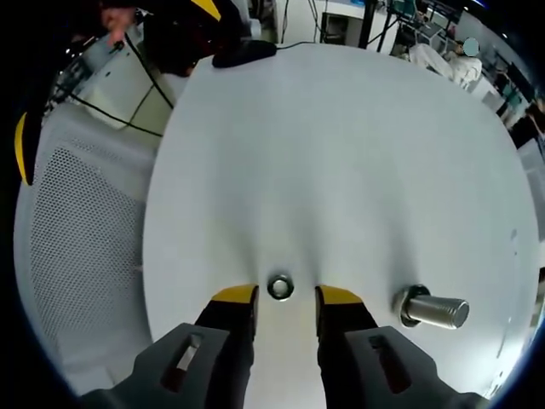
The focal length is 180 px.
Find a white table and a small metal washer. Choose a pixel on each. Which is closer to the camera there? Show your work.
White table: at (341, 153), depth ≈ 15.2 cm
Small metal washer: at (280, 287), depth ≈ 12.1 cm
Compare the depths: 12.1 < 15.2
Closer to the camera: small metal washer
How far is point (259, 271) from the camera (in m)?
0.126
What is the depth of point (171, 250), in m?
0.134
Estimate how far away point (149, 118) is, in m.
1.248
